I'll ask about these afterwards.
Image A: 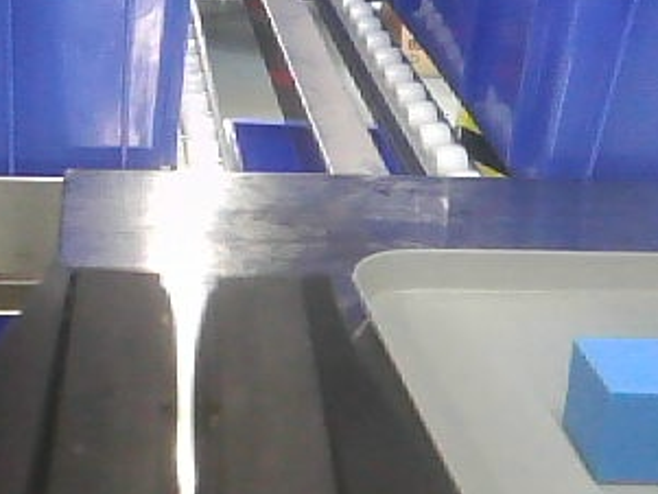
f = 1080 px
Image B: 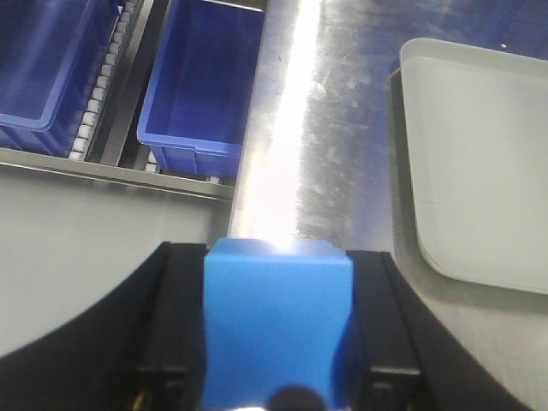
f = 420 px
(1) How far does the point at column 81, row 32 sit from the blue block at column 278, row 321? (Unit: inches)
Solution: 37.5 inches
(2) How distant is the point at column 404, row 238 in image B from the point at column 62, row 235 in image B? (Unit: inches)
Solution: 38.3 inches
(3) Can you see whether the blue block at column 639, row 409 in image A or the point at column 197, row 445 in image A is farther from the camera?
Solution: The blue block at column 639, row 409 in image A
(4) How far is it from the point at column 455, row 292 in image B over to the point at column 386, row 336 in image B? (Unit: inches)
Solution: 9.2 inches
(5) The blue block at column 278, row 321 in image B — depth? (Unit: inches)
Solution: 3.7 inches
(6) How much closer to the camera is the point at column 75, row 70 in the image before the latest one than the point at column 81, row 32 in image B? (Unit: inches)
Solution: 12.2 inches
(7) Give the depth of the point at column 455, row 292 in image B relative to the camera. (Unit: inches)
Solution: 11.4 inches
